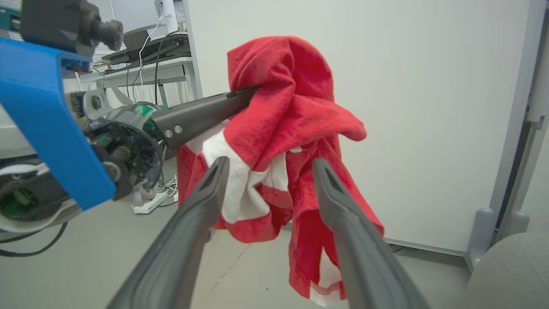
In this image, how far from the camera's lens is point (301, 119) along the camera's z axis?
0.411 ft

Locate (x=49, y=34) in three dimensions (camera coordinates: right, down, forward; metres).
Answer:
(-0.111, -0.059, 0.097)

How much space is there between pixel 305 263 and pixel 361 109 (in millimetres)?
568

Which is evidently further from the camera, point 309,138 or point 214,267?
point 214,267

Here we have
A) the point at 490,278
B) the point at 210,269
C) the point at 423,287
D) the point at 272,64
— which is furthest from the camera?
the point at 210,269

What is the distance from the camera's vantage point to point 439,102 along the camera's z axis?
1.778 ft

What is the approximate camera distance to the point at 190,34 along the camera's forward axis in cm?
80.6

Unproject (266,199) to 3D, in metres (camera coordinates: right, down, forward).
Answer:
(-0.004, 0.032, 0.147)

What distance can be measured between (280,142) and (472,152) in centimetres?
68.0

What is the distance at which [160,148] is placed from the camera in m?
0.119

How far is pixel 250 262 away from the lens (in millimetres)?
786

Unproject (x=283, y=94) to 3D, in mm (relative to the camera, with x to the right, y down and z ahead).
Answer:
(6, -35, 125)

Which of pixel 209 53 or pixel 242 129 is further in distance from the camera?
pixel 209 53

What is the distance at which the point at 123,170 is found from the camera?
10.5 centimetres

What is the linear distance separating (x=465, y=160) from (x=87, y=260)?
4.701 feet

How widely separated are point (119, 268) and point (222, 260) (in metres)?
0.413

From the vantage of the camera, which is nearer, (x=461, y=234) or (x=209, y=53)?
(x=461, y=234)

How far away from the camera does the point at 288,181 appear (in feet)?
0.479

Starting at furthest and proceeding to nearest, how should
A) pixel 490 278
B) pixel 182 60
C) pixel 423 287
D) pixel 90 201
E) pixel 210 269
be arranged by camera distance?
pixel 182 60, pixel 210 269, pixel 423 287, pixel 490 278, pixel 90 201

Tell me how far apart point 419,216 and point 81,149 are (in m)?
0.819

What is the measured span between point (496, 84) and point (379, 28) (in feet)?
1.033

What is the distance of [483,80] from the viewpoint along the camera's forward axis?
48.8 cm

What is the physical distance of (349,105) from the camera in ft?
2.100
